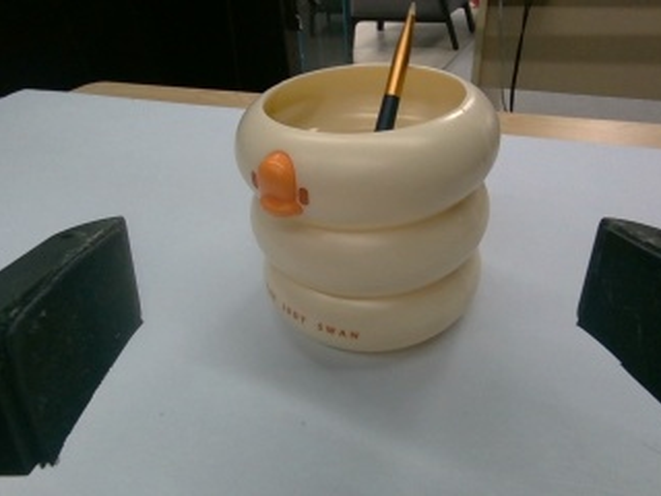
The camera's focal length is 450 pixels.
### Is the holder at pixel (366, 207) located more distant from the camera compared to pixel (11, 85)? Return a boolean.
false

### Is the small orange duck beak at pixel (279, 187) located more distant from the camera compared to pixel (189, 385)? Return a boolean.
false

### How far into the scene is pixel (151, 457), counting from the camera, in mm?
about 168 millimeters

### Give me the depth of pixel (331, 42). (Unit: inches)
about 75.7 inches

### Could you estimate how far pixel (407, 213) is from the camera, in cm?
about 15.0 centimeters

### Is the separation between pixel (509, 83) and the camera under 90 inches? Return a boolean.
true

